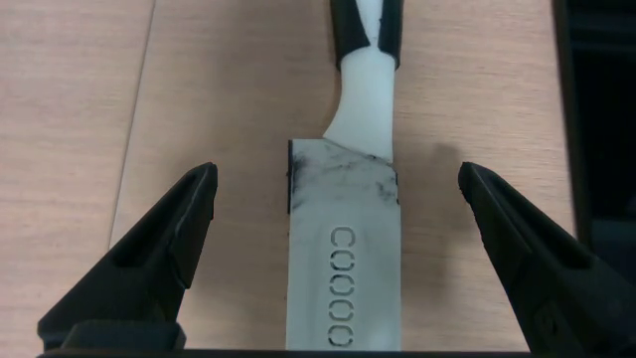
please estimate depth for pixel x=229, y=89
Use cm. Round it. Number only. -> 13
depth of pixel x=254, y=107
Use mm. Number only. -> 125
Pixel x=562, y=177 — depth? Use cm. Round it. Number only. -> 12
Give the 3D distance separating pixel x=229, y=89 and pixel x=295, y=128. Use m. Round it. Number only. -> 0.03
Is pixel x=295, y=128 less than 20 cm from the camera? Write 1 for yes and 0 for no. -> 1
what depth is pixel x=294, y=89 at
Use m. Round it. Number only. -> 0.13
